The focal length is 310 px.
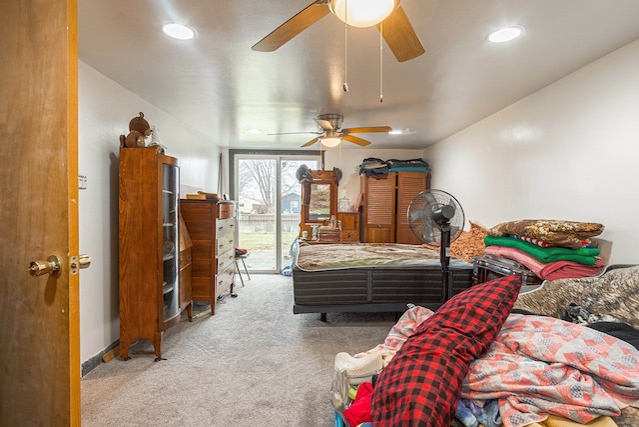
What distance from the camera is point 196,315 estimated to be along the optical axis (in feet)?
11.1

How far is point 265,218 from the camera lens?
5496 millimetres

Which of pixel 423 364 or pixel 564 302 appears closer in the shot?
pixel 423 364

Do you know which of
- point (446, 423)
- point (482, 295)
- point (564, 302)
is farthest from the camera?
point (564, 302)

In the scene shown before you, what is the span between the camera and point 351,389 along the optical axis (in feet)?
4.69

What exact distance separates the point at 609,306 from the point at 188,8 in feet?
8.84

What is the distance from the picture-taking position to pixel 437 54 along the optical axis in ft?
6.58

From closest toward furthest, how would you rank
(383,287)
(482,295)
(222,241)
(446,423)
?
(446,423) < (482,295) < (383,287) < (222,241)

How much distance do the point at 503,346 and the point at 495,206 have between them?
2543mm

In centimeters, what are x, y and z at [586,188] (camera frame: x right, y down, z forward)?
(192, -18, 219)

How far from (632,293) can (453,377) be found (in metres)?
1.33

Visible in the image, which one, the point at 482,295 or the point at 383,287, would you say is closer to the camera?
the point at 482,295

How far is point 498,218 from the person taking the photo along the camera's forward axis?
10.9 ft

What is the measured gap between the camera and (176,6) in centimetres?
150

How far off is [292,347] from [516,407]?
6.34 feet

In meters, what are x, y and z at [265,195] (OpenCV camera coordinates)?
(-0.98, -0.32, 5.48)

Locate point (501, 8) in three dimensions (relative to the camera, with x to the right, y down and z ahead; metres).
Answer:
(0.90, -1.01, 1.51)

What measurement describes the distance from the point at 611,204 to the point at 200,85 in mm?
3127

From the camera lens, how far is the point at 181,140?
373 cm

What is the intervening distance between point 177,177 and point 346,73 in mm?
1715

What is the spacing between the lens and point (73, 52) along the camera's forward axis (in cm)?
93

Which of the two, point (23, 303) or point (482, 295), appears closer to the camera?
point (23, 303)

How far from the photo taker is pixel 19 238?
0.98 meters
